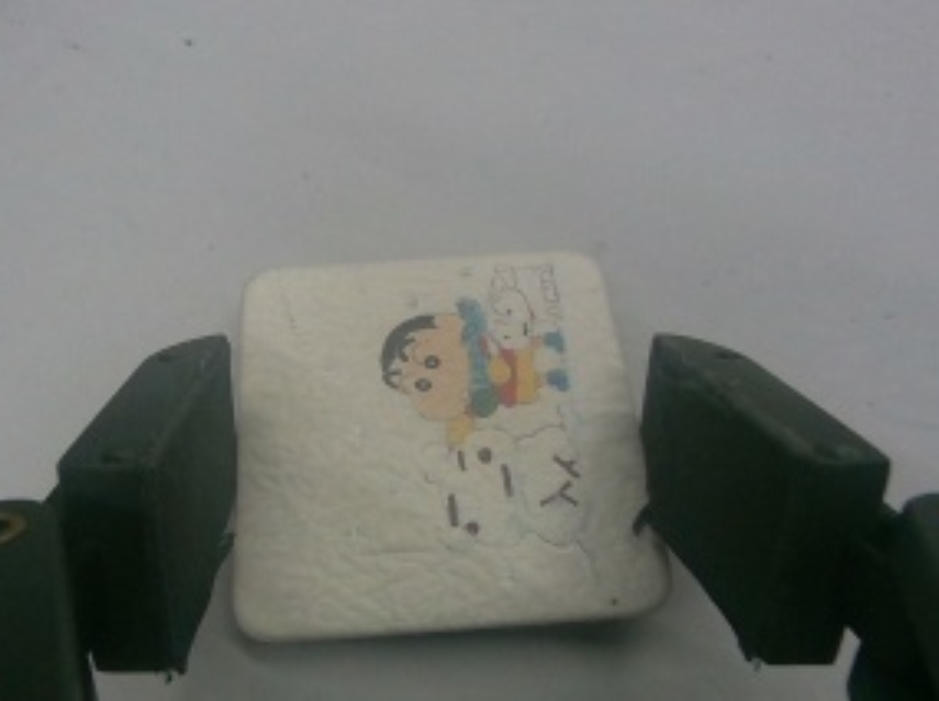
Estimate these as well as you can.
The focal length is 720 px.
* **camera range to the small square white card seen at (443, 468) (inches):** 4
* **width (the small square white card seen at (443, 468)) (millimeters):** 51
